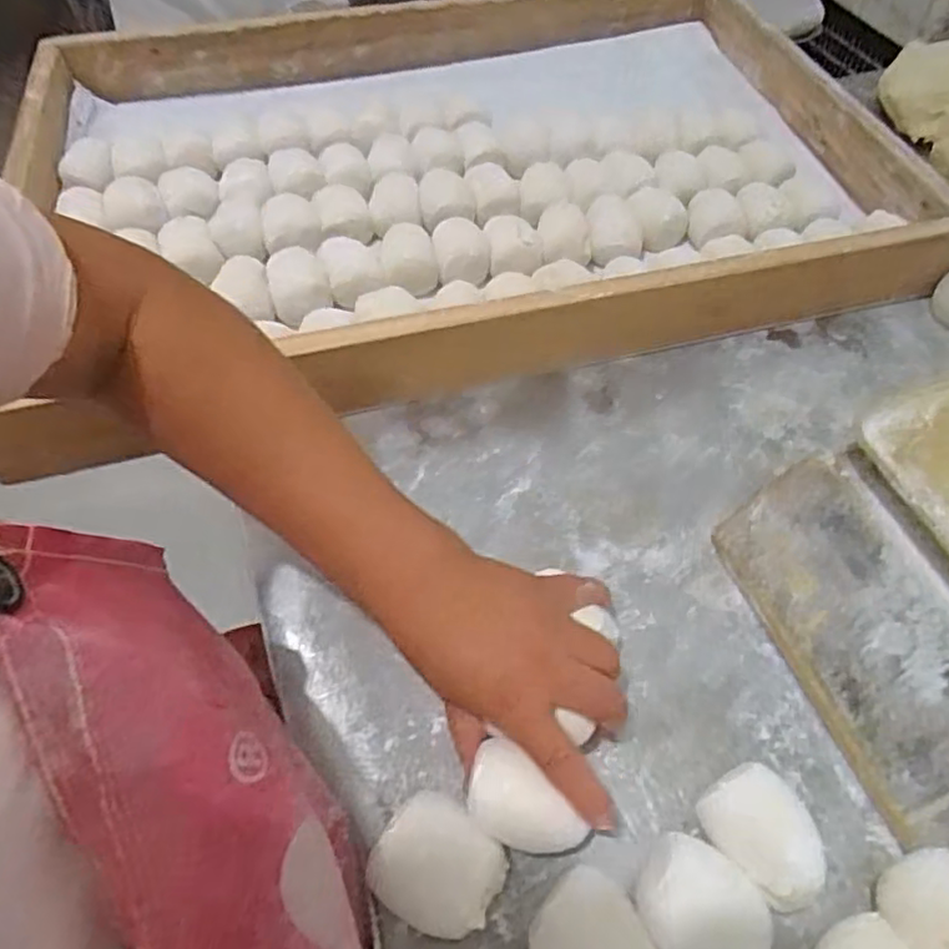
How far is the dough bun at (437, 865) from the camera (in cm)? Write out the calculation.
Opposite edges: (382, 831), (493, 903)
True span ≈ 6.6 cm
Span in the image = sqrt((493 - 382)^2 + (903 - 831)^2) = 132 px
Focal length ≈ 710 px
Depth = focal length * true span / span in the image = 710 * 6.6 / 132 = 35.5 cm
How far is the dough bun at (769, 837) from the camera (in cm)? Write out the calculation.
Opposite edges: (718, 781), (823, 889)
True span ≈ 7.8 cm
Span in the image = sqrt((823 - 718)^2 + (889 - 781)^2) = 151 px
Depth = focal length * true span / span in the image = 710 * 7.8 / 151 = 36.7 cm
